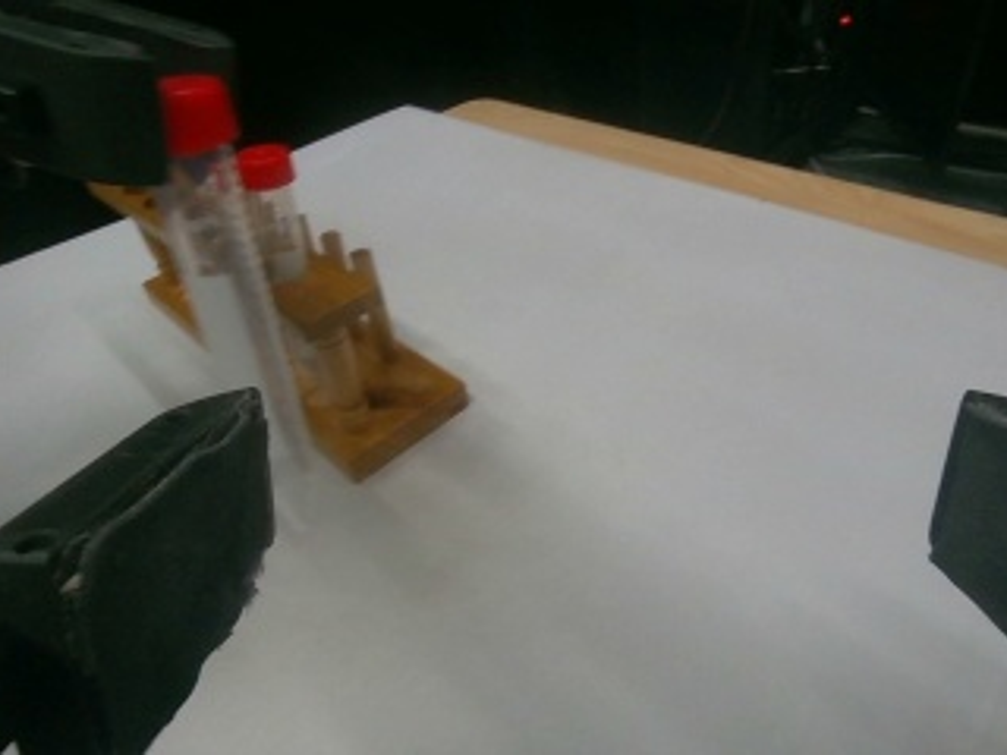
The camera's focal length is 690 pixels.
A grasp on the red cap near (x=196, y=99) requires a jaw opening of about 13 mm.
